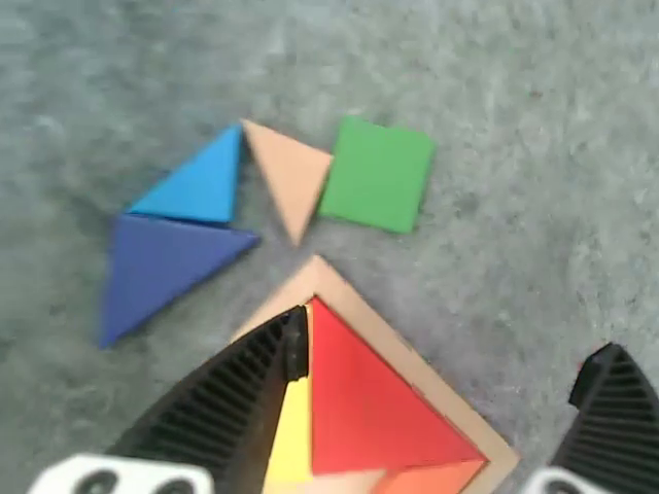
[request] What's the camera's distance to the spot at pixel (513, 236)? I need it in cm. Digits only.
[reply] 19.1
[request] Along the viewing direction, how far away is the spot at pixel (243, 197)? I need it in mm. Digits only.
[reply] 172
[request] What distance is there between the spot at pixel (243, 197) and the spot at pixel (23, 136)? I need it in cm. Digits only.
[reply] 7.6
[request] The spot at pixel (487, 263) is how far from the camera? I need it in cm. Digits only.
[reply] 19.0
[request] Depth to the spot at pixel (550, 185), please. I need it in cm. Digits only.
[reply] 19.2
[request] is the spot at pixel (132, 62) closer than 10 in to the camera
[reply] yes
